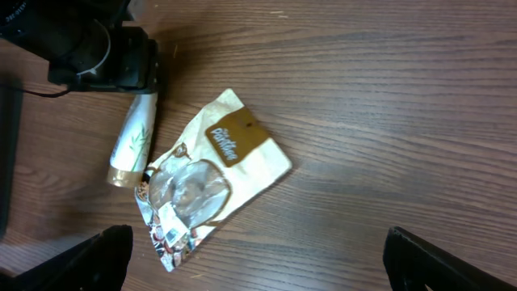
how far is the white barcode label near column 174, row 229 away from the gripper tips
Roughly 0.311 m
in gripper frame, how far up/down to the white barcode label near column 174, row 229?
Down by 0.192 m
